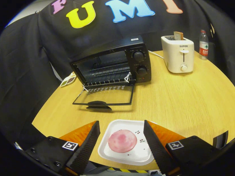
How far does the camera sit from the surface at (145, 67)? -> 12.6 inches.
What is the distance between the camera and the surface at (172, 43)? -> 10.6 inches.
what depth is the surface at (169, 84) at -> 13.2 inches.
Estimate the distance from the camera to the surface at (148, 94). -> 13.1 inches.
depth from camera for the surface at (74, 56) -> 33.4 inches.
